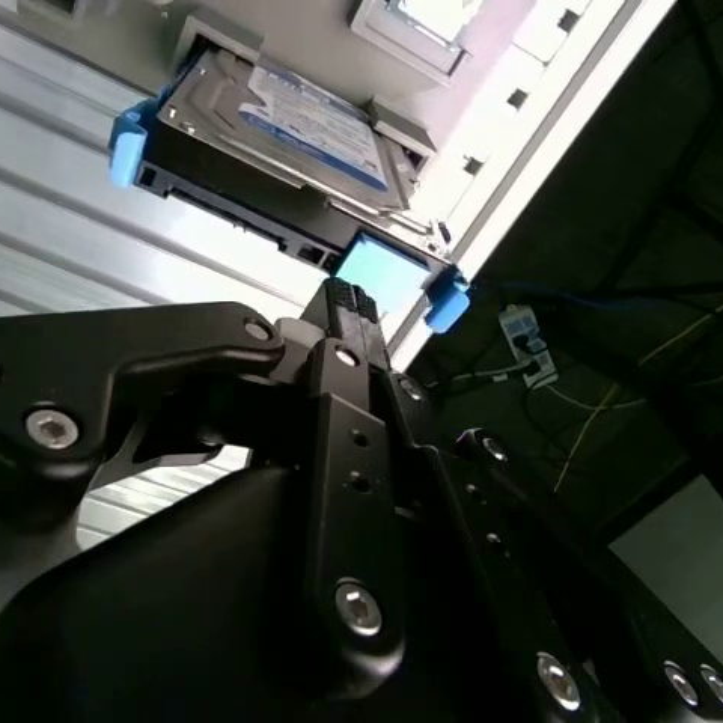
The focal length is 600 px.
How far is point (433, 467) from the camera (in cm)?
10.0
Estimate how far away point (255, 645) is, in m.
0.064
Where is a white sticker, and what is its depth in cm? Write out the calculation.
Position in the image: (300, 113)
Opposite edges: (249, 87), (378, 155)
Span in pixels = sqrt((378 - 249)^2 + (155 - 87)^2) = 146 px
Real span ≈ 5.8 cm
Depth = focal length * real span / span in pixels = 600 * 5.8 / 146 = 23.8 cm
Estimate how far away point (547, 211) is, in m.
1.202
